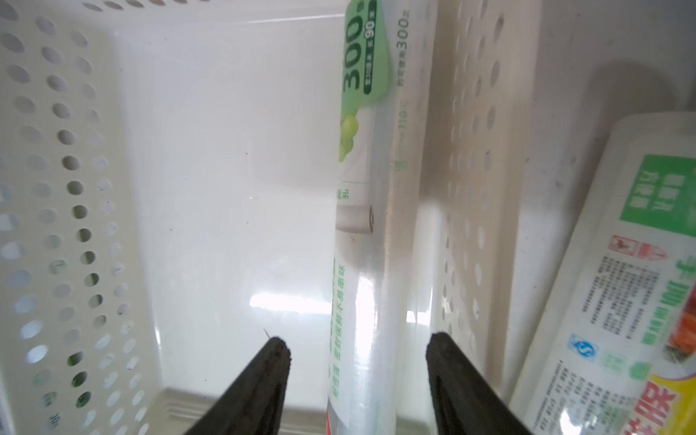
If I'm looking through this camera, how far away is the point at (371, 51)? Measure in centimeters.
11.5 cm
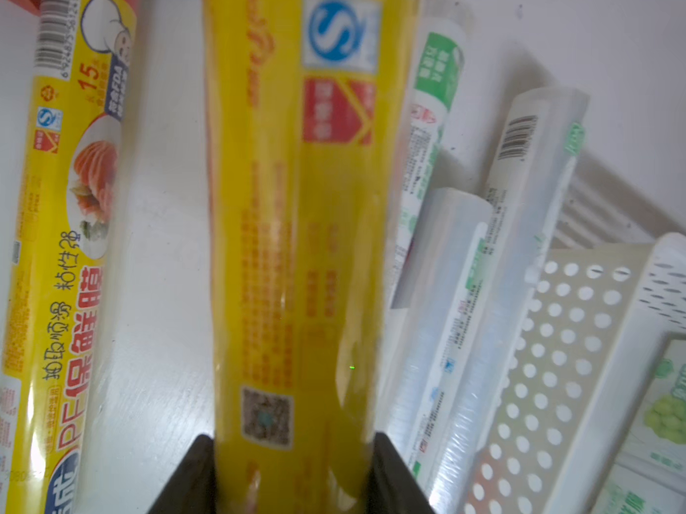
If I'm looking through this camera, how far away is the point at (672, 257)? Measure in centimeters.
23.4 cm
